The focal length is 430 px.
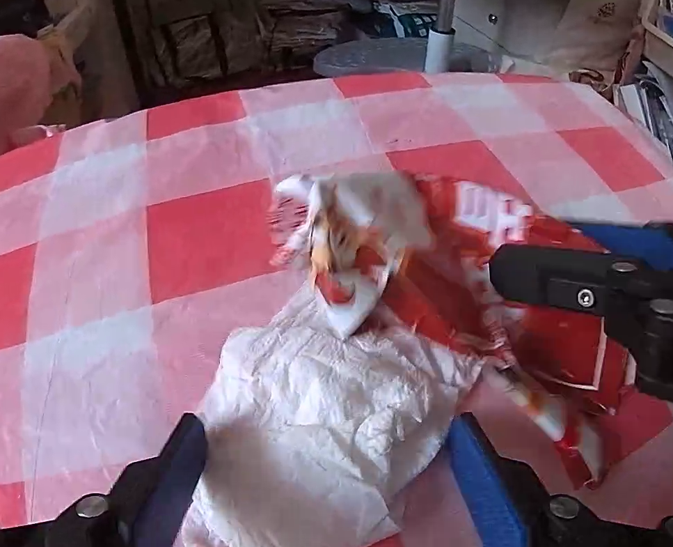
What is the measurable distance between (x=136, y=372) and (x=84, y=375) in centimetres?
2.1

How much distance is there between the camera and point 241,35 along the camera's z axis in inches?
42.52

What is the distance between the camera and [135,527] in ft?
0.209

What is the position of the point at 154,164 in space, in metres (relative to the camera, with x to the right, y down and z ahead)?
(-0.091, -0.057, 0.200)

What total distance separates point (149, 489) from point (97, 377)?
0.235 feet

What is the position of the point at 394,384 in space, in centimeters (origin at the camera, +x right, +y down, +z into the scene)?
(1.6, 3.0, 11.5)

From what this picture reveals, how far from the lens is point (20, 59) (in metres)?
0.326

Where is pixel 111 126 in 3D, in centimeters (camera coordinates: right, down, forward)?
(-13.5, -9.2, 22.5)

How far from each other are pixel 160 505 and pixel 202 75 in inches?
49.60

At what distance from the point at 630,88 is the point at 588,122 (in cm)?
62.0

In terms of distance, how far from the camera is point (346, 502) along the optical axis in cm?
10.0

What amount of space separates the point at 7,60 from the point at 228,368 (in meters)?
0.441

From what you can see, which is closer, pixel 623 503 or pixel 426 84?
pixel 623 503

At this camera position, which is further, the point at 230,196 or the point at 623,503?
the point at 230,196

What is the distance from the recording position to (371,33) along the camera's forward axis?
121.8 cm

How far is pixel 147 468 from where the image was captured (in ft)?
0.270

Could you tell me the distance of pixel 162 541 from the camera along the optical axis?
72 mm

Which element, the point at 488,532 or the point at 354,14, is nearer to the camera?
the point at 488,532

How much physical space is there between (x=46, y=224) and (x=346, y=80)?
0.192 meters

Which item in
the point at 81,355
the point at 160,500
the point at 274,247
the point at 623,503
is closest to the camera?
the point at 160,500

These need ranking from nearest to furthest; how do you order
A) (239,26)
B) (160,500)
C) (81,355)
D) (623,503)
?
(160,500) → (623,503) → (81,355) → (239,26)

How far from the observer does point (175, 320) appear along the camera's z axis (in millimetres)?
146

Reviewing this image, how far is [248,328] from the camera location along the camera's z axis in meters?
0.133
